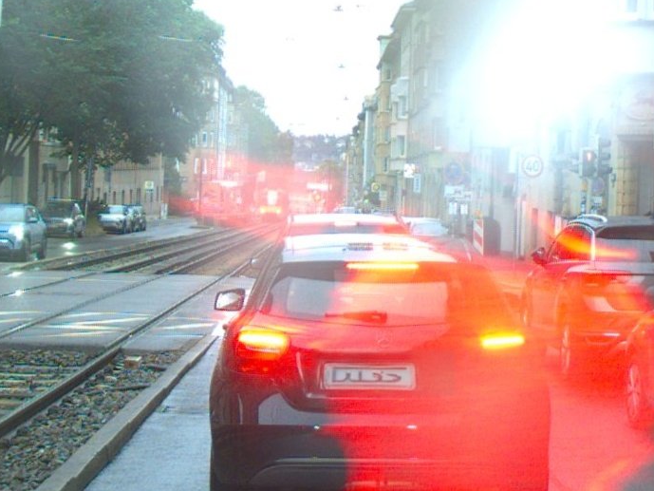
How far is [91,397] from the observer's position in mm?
13439

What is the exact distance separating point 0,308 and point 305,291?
15552 millimetres

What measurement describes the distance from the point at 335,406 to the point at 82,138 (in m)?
72.2

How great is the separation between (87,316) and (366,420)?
48.4 ft

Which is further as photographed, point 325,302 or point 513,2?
point 513,2

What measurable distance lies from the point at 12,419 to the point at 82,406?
171 centimetres

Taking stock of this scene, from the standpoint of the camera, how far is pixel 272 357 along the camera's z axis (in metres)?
7.63

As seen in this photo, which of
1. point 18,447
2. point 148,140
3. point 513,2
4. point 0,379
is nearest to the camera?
point 18,447

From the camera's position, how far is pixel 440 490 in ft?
27.6

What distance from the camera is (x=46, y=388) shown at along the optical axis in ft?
47.3

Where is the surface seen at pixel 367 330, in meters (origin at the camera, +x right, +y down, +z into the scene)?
(0.20, 0.40, 7.56)

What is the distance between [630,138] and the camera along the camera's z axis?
3490cm

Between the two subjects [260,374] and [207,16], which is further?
[207,16]

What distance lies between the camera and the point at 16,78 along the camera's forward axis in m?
55.1

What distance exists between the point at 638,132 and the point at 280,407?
28046mm

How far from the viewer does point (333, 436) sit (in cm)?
756

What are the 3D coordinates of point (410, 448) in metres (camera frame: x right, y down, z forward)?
(0.41, 0.94, 7.48)

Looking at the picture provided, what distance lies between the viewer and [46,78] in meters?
54.7

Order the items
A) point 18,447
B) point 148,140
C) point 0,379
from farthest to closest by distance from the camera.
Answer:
point 148,140 > point 0,379 > point 18,447

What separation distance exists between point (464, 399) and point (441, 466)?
0.33m

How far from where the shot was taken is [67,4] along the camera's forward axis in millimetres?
56100

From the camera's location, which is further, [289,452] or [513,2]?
[513,2]

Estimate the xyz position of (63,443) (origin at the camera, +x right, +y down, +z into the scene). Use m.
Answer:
(-1.73, 1.24, 10.12)
